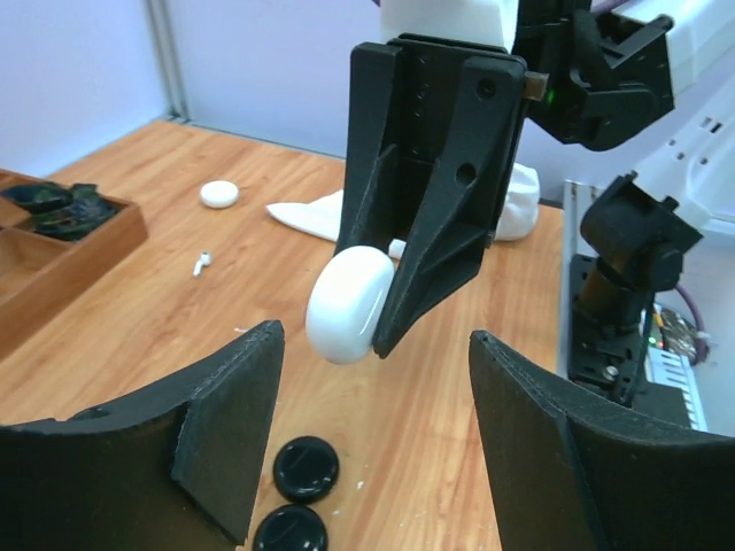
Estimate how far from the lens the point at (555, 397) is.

8.7 cm

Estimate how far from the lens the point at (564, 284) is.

52.4 cm

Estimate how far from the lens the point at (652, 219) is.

37.1 cm

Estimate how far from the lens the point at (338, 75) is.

74.1 cm

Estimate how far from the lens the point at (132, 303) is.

45.8 cm

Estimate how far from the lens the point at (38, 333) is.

41.9 cm

